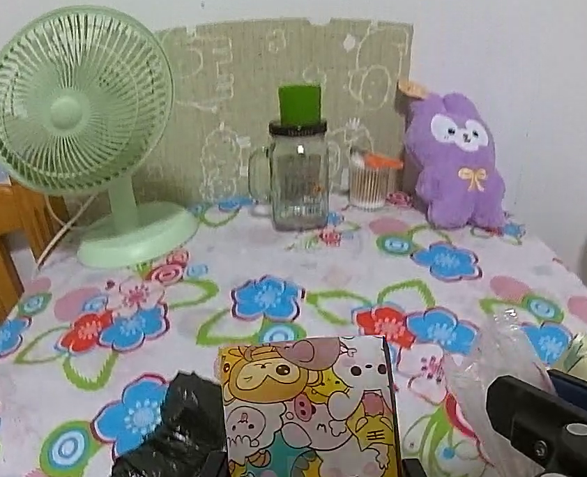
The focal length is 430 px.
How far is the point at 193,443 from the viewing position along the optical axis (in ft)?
0.80

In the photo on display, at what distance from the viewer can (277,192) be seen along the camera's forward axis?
21.28 inches

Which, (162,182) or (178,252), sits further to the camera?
(162,182)

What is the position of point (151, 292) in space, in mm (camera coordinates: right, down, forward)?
(-154, 53, 446)

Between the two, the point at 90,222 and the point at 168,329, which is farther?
the point at 90,222

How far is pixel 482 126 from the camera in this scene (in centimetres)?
58.9

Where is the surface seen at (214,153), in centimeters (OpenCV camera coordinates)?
(-12.0, -13.5, 64.8)

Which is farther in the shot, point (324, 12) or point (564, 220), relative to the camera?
point (564, 220)

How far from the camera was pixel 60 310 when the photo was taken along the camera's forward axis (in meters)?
0.43

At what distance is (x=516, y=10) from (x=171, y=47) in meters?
0.53

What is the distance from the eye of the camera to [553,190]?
0.72 m

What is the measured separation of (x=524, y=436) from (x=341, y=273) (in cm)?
37.7

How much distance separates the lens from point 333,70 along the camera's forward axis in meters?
0.61

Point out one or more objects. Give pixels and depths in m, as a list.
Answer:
- green fan (77, 111): 0.377 m
- cartoon-printed pack (311, 445): 0.094 m
- flowered tablecloth (279, 299): 0.422 m

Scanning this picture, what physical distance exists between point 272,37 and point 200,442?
542 millimetres

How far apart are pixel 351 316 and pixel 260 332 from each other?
0.09 metres

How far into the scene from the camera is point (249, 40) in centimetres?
58.1

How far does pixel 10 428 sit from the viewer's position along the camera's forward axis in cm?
27.9
